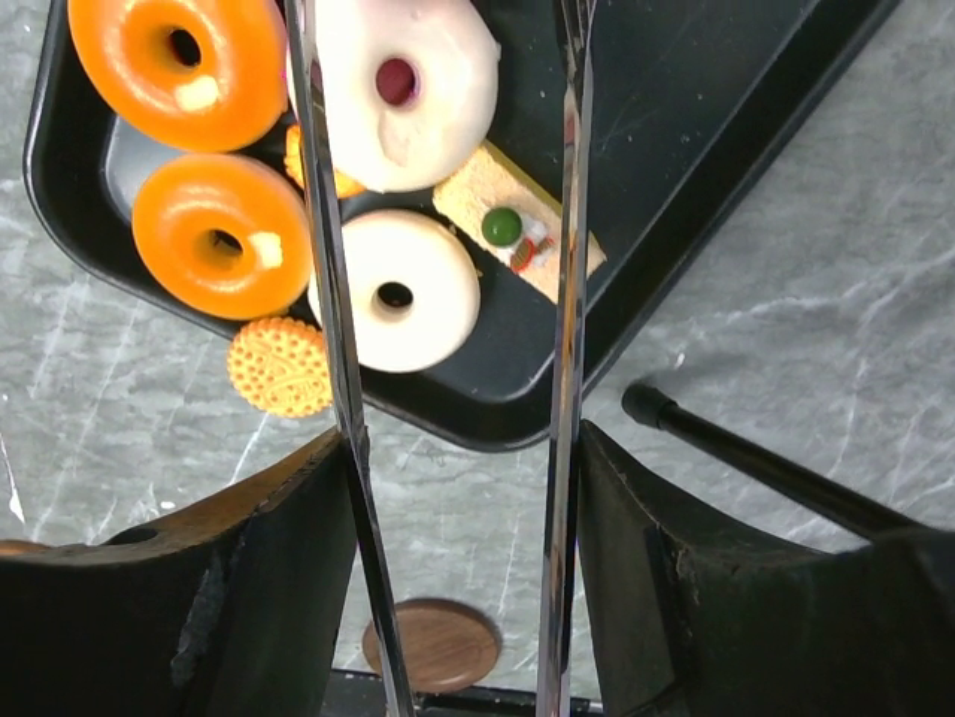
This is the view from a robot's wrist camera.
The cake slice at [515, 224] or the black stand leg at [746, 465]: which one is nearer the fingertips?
From the fingertips, the nearer of the cake slice at [515, 224] and the black stand leg at [746, 465] is the cake slice.
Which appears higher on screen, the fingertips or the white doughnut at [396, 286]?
In the picture, the white doughnut at [396, 286] appears higher than the fingertips.
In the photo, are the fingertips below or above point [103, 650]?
The fingertips appear above point [103, 650] in the photo.
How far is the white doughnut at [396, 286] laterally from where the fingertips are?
The lateral shift required before the jaws line up with the white doughnut at [396, 286] is 0.035 m left.
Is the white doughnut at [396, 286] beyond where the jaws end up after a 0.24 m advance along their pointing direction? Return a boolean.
false
